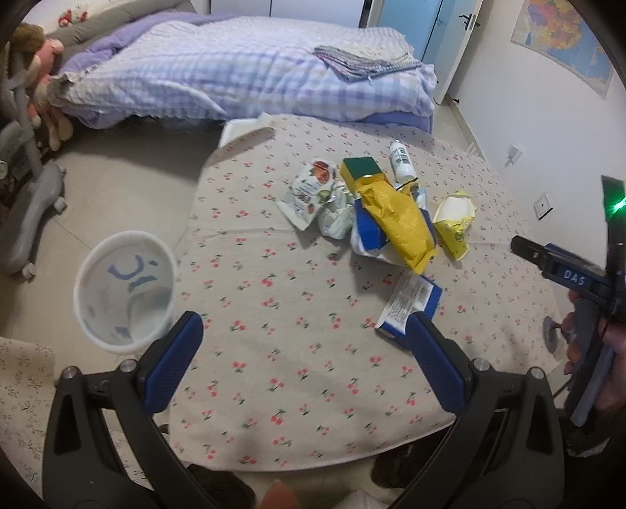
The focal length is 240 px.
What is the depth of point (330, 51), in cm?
45.4
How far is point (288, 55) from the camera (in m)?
0.466
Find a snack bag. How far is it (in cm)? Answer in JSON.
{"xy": [307, 195], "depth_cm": 31.5}
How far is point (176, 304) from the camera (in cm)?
26.0
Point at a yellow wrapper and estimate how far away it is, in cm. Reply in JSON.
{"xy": [398, 216], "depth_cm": 24.4}
